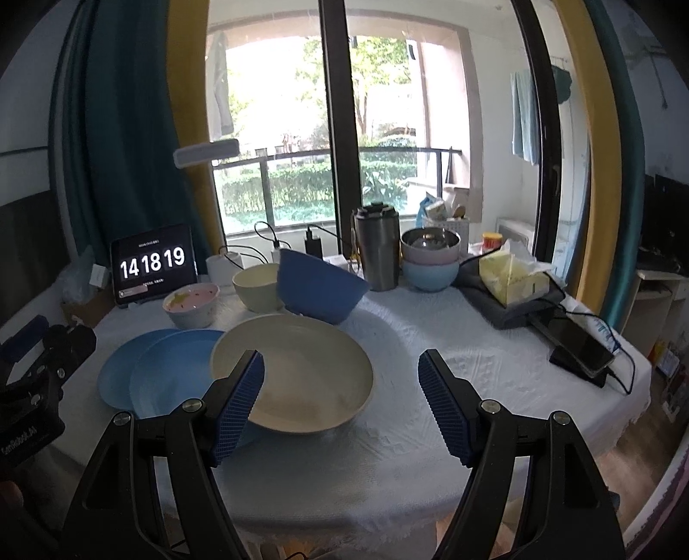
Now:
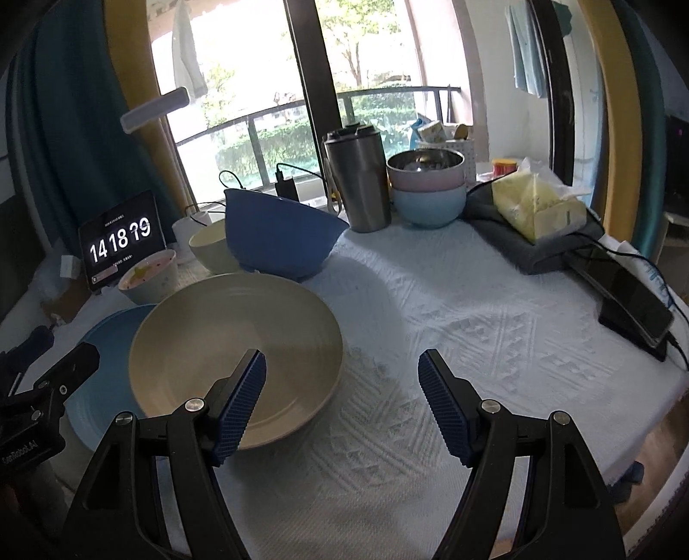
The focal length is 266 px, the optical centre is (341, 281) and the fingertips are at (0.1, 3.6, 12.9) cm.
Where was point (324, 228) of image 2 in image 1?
[354, 287]
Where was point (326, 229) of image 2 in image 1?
[355, 288]
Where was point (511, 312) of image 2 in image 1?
[484, 354]
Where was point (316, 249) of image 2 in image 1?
[346, 302]
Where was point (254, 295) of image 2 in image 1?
[302, 333]
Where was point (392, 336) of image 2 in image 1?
[401, 369]
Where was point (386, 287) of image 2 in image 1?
[396, 334]
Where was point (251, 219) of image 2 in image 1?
[299, 275]
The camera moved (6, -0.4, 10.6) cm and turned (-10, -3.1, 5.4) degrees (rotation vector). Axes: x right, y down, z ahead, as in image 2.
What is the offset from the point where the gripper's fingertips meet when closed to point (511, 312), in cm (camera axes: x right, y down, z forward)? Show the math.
Match in image 1: (484, 354)
Lens distortion: too large to triangulate
Estimated depth ≈ 21.1 cm
Right of the camera ≈ 16.0 cm
Down from the camera ≈ 2.9 cm
Offset = (right, down, depth) − fingertips = (16.0, 2.9, 21.1) − (0.1, 3.6, 12.9) = (15.9, -0.7, 8.2) cm
Is that point where the fingertips would close? no
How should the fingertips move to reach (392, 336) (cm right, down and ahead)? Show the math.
Match in image 1: (401, 369)
Lens distortion: too large to triangulate
Estimated depth ≈ 22.9 cm
Right of the camera ≈ 4.5 cm
Down from the camera ≈ 4.9 cm
Offset = (right, down, depth) − fingertips = (4.5, 4.9, 22.9) − (0.1, 3.6, 12.9) = (4.4, 1.3, 10.0) cm
Is that point where the fingertips would close? no
